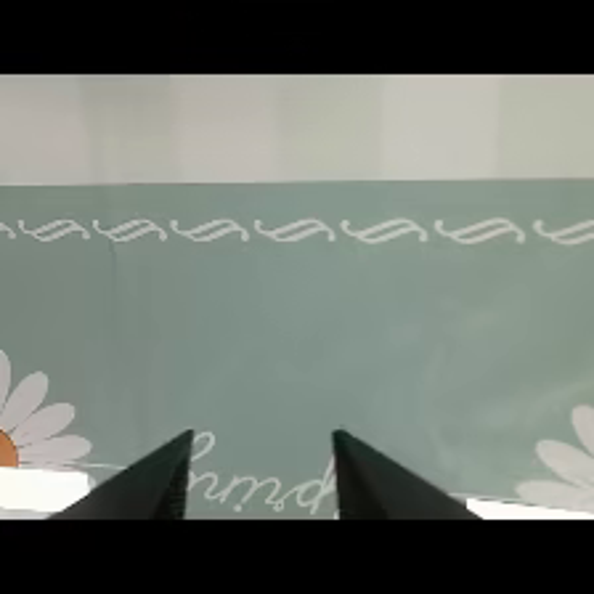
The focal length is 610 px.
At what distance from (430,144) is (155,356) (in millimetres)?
155

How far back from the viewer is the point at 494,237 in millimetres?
244

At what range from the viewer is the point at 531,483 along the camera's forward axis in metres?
0.28

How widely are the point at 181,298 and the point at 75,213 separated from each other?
0.06 m

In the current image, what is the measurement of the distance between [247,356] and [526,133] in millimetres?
146

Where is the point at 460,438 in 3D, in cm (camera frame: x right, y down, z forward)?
(9.1, 4.9, 27.4)

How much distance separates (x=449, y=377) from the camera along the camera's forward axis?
266 mm

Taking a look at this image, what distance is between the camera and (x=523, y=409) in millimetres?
264

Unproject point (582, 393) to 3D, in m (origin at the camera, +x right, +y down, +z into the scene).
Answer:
(0.136, 0.027, 0.256)

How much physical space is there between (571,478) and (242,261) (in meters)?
0.17

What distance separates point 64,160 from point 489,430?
0.730 ft

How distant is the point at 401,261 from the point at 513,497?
0.12 metres

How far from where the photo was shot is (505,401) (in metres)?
0.26

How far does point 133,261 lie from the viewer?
279 millimetres

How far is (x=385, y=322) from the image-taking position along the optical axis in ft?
0.87

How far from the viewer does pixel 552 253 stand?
0.24 meters

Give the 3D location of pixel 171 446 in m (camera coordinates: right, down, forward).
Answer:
(-0.025, 0.034, 0.177)

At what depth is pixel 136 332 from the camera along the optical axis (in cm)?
29.1
